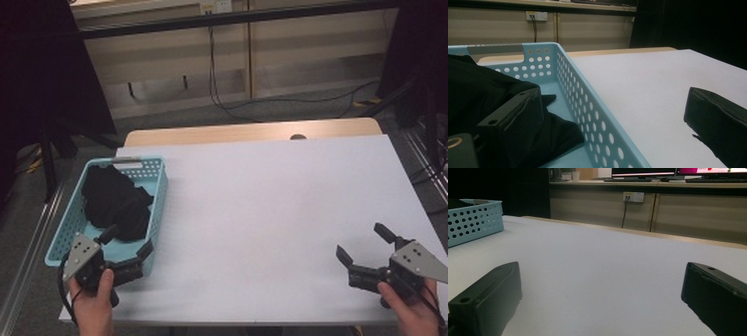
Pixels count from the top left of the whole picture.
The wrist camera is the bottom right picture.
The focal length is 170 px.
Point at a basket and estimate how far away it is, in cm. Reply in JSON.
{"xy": [455, 226], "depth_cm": 38.8}
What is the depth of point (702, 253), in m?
0.343
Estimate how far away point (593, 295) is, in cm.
23.4
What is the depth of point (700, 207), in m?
1.262
